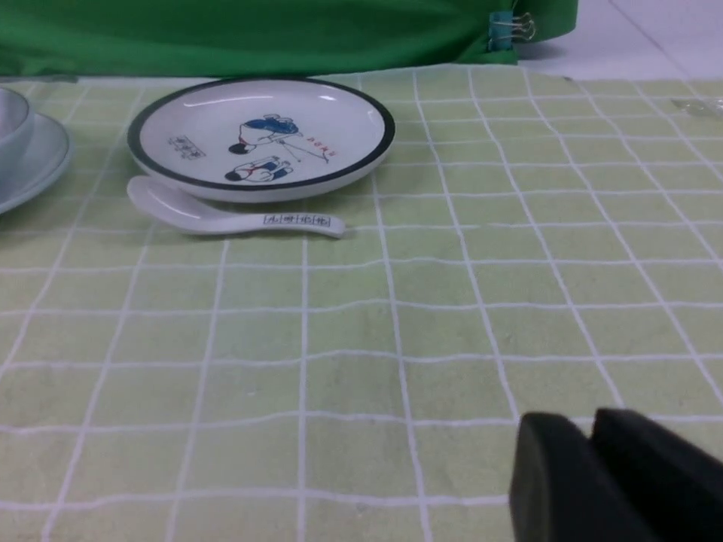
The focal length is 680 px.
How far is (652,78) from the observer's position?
62.9cm

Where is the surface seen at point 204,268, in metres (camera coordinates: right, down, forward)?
(-0.089, -0.002, 0.383)

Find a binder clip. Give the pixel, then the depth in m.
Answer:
[517,26], 0.641 m

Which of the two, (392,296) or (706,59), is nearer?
(392,296)

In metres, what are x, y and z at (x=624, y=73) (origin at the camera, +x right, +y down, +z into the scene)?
(0.237, -0.179, 0.639)

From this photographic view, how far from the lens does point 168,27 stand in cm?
60.4

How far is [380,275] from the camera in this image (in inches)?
14.96

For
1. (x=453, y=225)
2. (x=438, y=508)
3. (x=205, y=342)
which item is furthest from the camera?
(x=453, y=225)

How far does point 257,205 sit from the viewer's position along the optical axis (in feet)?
1.408

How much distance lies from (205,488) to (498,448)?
12.0 cm

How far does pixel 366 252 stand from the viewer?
399 mm

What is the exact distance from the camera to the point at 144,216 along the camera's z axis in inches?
16.75

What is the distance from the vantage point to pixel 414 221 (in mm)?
427

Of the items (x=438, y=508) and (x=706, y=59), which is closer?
(x=438, y=508)

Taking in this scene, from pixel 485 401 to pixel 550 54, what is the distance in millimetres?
477

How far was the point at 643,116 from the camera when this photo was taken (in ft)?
1.833

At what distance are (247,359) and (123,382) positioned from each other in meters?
0.058

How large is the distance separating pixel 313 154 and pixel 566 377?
24.1 cm
